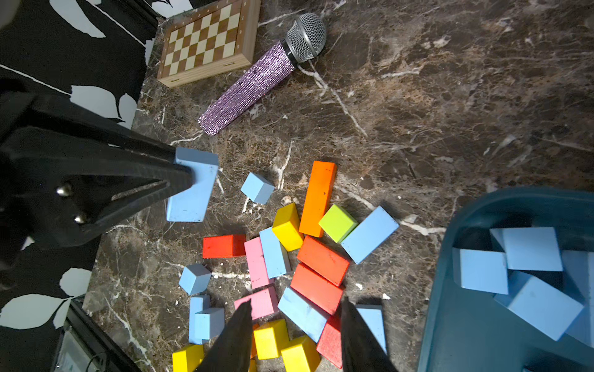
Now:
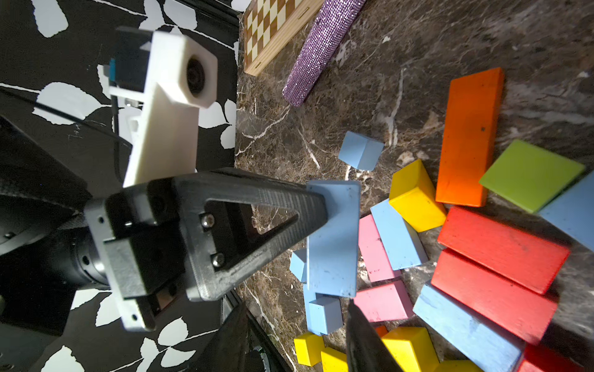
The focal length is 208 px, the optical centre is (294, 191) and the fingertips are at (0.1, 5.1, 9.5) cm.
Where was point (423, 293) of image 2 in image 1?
[285, 292]
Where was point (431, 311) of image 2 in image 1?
[288, 305]
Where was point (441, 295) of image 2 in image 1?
[294, 293]
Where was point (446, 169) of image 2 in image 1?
[306, 212]
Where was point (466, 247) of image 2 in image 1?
[309, 261]
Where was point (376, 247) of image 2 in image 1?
[259, 262]
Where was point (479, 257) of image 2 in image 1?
[315, 267]
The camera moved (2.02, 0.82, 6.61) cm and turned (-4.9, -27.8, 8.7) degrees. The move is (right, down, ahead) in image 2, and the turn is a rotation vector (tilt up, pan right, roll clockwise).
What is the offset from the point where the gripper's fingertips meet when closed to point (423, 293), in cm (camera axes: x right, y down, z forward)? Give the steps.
Same point in image 1: (285, 292)
Lens distortion: small, but non-square pixels can throw off triangulation
Estimated depth: about 17.6 cm
Right of the camera: about 10.9 cm
Down from the camera: about 8.0 cm
From the fingertips = (right, down, depth) - fingertips = (10.9, 8.0, 17.6) - (0.1, 5.1, 9.5) = (10.8, 2.9, 8.1) cm
Would the fingertips close on that exact spot? no
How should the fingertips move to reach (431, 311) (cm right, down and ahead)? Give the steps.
Same point in image 1: (288, 305)
Lens distortion: small, but non-square pixels can throw off triangulation
Estimated depth: about 17.1 cm
Right of the camera: about 11.3 cm
Down from the camera: about 9.2 cm
From the fingertips = (right, down, depth) - fingertips = (11.3, 9.2, 17.1) - (0.1, 5.1, 9.5) = (11.2, 4.1, 7.6) cm
Would the fingertips close on that exact spot? no
